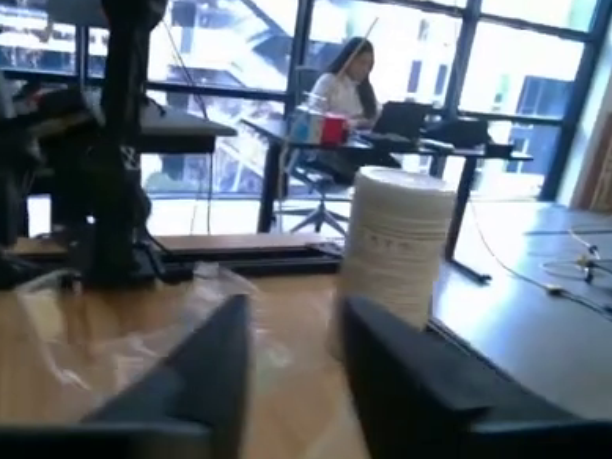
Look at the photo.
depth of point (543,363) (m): 2.49
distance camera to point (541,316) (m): 3.01
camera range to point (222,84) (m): 3.59
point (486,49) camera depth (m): 4.63
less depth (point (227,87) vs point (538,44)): point (227,87)
